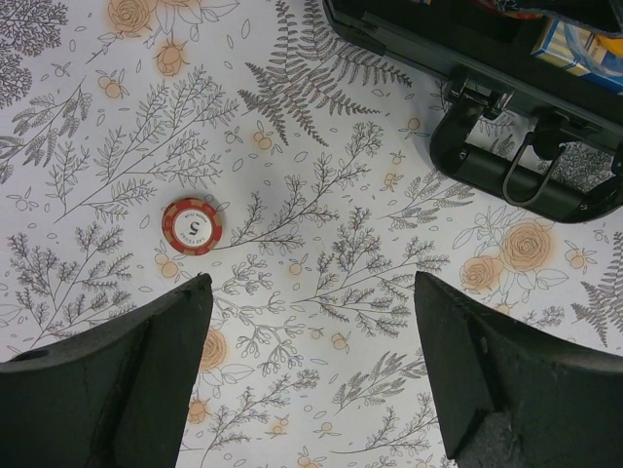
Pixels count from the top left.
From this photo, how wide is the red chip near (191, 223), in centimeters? 4.1 cm
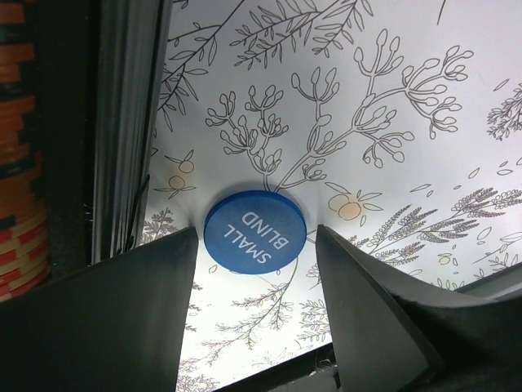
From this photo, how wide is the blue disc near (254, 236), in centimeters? 4.7 cm
